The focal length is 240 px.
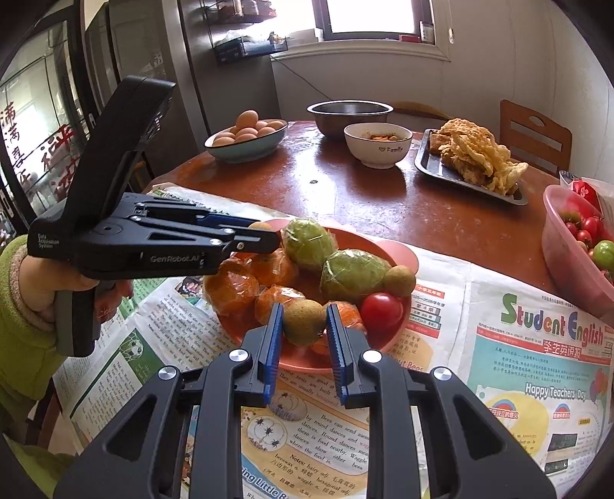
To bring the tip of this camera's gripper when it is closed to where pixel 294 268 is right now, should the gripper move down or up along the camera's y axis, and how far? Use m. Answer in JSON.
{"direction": "up", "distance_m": 0.024}

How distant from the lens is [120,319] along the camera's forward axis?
0.201 meters

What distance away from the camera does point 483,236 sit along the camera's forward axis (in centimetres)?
22.4

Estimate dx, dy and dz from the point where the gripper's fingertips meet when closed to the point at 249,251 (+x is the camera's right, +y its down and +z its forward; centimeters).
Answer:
(-4.1, -3.8, 3.8)

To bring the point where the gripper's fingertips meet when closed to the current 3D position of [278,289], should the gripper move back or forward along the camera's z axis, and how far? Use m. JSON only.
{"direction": "forward", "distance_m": 0.038}

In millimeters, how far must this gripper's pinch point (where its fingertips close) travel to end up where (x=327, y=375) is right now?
57

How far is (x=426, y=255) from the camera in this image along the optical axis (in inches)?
8.47

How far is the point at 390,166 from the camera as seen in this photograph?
348 mm

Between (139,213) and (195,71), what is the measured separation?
84.9 cm

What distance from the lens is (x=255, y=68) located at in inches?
33.93

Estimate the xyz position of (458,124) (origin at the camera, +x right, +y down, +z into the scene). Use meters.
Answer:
(0.271, -0.226, 0.301)

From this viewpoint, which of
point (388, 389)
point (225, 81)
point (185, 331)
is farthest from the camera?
point (225, 81)

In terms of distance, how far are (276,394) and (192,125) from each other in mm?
890

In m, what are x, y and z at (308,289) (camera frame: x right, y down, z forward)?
(0.003, 0.031, 0.201)

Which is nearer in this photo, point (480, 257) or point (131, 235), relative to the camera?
point (131, 235)

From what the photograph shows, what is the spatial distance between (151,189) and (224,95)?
0.629 meters

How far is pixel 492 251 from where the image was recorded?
207mm

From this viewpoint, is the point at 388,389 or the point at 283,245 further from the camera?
the point at 283,245

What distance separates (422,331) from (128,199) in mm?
252

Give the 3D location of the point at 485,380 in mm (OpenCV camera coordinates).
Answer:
(138, 97, 120)

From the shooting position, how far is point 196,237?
120 millimetres

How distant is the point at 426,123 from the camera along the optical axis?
907 millimetres

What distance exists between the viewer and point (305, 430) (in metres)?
0.124

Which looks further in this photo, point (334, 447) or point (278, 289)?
point (278, 289)

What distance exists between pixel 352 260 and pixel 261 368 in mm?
112

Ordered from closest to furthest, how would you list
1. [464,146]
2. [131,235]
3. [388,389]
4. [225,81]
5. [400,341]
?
[388,389] < [131,235] < [400,341] < [464,146] < [225,81]

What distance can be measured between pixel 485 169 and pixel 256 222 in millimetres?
354
